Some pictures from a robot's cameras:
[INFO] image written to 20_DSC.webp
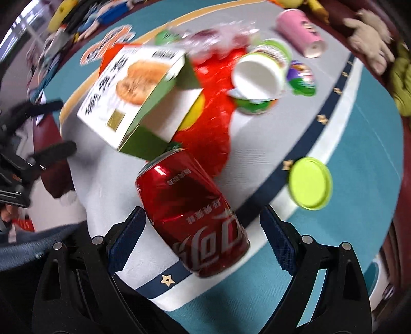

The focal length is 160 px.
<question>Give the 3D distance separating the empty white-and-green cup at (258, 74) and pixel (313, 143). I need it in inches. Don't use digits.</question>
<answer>four inches</answer>
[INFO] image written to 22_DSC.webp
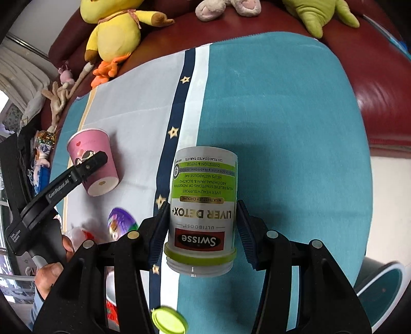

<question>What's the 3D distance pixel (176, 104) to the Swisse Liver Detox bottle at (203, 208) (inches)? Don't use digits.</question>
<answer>seven inches</answer>
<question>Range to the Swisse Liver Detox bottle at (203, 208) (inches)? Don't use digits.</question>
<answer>four inches</answer>
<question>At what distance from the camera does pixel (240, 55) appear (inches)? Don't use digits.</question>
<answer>seven inches</answer>
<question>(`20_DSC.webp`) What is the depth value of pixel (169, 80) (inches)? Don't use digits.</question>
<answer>four inches</answer>
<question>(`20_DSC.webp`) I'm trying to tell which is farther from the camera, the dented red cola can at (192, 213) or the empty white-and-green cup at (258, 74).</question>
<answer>the empty white-and-green cup</answer>
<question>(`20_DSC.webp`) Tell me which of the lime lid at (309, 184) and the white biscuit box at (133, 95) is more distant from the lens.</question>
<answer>the lime lid</answer>
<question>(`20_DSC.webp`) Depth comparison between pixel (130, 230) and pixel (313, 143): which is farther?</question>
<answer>pixel (313, 143)</answer>
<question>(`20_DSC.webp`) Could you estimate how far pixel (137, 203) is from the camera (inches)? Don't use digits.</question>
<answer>six inches</answer>
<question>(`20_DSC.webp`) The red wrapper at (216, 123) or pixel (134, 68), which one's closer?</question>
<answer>pixel (134, 68)</answer>
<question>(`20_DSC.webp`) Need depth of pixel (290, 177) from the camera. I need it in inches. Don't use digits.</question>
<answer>six inches</answer>
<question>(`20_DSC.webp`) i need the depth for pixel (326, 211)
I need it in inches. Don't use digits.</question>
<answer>five inches</answer>
